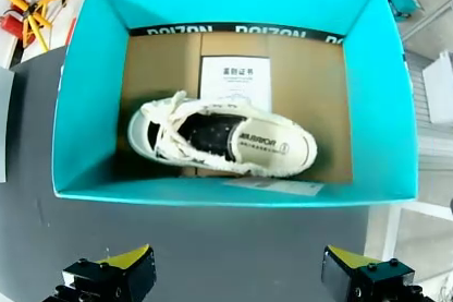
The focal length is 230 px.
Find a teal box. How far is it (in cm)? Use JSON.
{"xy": [122, 7], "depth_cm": 25.4}
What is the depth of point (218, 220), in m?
0.35
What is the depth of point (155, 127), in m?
0.28
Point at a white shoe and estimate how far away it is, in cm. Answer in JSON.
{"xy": [235, 137], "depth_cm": 25.6}
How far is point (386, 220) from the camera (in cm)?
104.4
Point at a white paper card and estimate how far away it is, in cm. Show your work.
Position in the image: (229, 77)
Edges: (200, 82), (270, 84)
Apparent span = √((270 - 200)² + (84 - 82)²) = 70 px
Actual span ≈ 11.1 cm
Depth = focal length · actual span / apparent span = 230 · 11.1 / 70 = 36.5 cm
